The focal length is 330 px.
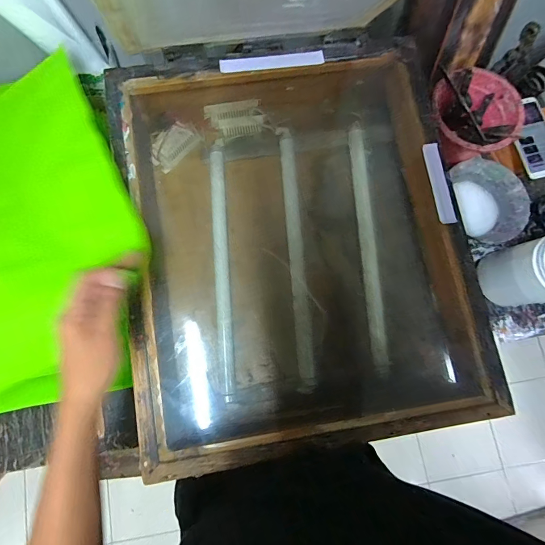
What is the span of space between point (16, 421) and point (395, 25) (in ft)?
3.255

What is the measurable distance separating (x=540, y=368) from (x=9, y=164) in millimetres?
1848

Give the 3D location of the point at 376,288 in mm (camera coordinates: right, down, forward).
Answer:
(166, 28, 576)

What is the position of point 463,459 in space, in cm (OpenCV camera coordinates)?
(72.5, 72.8, 139.2)

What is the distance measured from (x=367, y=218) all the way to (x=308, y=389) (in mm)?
304

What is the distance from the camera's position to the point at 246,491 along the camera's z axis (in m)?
0.413

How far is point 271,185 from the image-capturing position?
26.04 inches

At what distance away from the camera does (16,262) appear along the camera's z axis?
443 mm

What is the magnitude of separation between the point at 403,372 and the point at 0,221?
0.666 metres

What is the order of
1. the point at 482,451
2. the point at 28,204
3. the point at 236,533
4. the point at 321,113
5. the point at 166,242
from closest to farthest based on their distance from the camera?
the point at 236,533 → the point at 28,204 → the point at 166,242 → the point at 321,113 → the point at 482,451

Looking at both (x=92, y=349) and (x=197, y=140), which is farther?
(x=197, y=140)

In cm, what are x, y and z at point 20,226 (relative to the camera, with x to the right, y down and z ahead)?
(-37.3, -6.7, 45.1)

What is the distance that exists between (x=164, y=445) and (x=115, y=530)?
1143 mm

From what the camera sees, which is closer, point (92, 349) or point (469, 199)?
point (92, 349)

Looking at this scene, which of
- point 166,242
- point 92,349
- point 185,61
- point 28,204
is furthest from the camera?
point 166,242

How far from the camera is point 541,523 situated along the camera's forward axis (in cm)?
127.2

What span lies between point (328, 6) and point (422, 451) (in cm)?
151.7

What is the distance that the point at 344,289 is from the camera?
657 millimetres

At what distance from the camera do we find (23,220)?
452mm

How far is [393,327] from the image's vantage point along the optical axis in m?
0.614

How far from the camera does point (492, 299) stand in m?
0.659

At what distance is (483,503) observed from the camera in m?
1.338

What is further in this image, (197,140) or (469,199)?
(469,199)
